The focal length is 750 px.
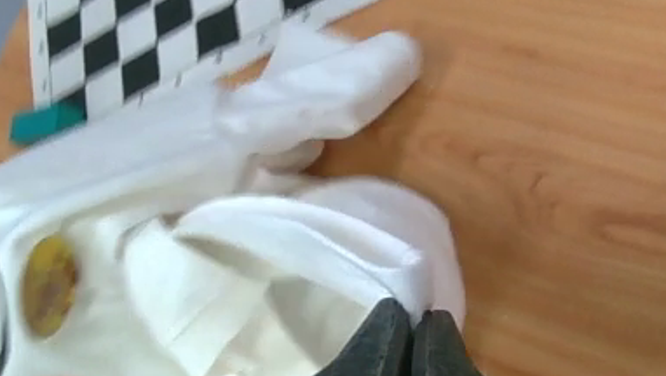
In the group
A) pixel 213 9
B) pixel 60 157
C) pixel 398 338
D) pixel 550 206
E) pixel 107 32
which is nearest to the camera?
pixel 398 338

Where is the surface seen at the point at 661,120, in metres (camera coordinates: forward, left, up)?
(0.378, -0.174, 0.036)

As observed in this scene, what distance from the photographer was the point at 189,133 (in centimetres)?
37.3

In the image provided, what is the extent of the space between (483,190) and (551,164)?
0.042 meters

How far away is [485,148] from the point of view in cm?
42.8

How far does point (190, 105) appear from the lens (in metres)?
0.388

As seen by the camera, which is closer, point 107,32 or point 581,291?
point 581,291

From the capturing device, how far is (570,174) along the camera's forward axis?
15.57 inches

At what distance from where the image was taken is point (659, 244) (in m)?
0.360

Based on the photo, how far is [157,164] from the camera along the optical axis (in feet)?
1.160

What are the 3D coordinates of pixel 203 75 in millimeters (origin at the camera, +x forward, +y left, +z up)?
(562, 90, 80)

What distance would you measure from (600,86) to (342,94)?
0.143 meters

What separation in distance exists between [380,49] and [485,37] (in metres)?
0.065

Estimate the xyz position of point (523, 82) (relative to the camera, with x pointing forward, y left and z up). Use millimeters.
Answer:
(427, -112, 61)

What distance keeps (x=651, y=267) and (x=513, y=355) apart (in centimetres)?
8.6

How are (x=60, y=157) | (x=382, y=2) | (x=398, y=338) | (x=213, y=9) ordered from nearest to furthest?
(x=398, y=338)
(x=60, y=157)
(x=382, y=2)
(x=213, y=9)

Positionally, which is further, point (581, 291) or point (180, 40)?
point (180, 40)

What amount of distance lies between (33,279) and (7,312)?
0.017 metres

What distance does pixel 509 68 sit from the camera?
43.4 centimetres

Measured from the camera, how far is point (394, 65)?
0.439 meters

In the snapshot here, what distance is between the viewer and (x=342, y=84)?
424 millimetres

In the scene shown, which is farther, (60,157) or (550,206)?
(550,206)

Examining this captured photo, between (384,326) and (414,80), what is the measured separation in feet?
1.133
